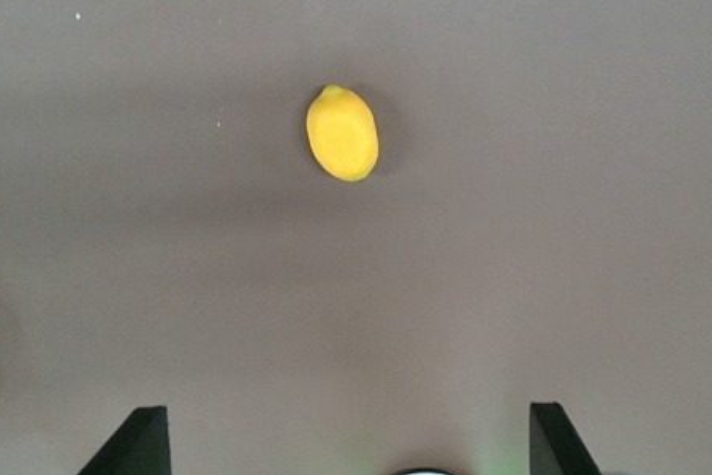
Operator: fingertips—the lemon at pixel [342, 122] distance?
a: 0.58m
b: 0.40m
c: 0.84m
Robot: b
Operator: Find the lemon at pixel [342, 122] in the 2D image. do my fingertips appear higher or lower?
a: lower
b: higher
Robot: a
